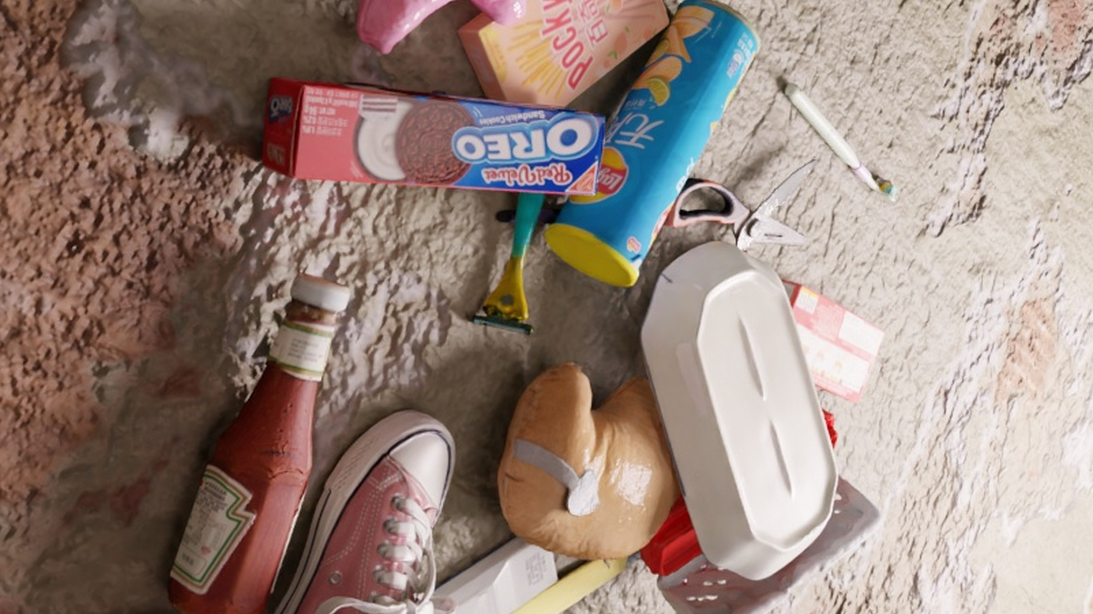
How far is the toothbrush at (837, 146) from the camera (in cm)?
110.8
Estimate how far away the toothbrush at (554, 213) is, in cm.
92.5
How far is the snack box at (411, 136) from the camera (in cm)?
76.6
